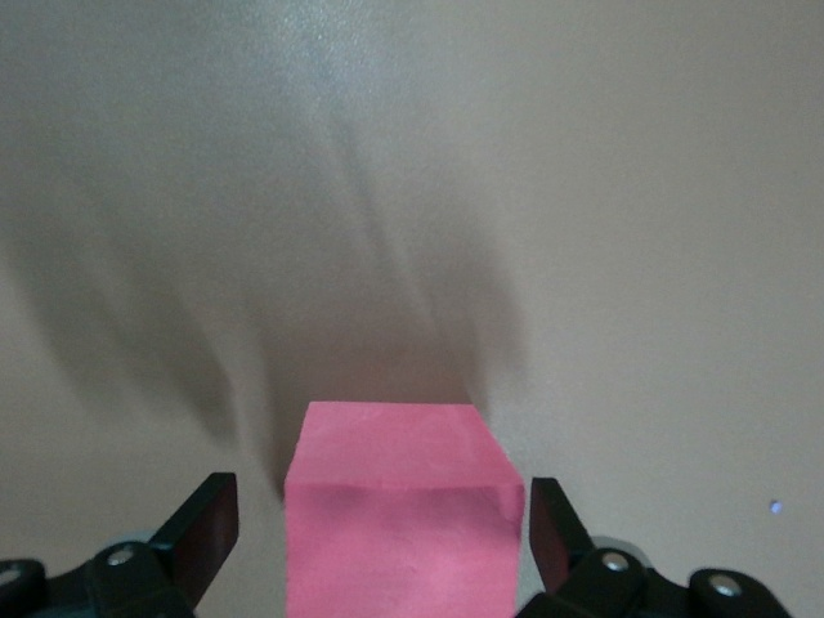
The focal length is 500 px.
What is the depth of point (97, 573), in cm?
9.9
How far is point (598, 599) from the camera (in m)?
0.09
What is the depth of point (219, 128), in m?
0.16
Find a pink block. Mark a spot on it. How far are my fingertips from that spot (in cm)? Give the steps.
Where the fingertips would meet: pixel (384, 503), depth: about 16.4 cm
Pink block: pixel (404, 492), depth: about 12.1 cm
Ahead = object depth - fingertip depth = 12.1 - 16.4 = -4.3 cm
Right of the fingertips: about 0.8 cm
Down from the fingertips: about -1.9 cm
Distance = sqrt(ahead^2 + right^2 + down^2) = sqrt((-4.3)^2 + 0.8^2 + (-1.9)^2) = 4.8 cm
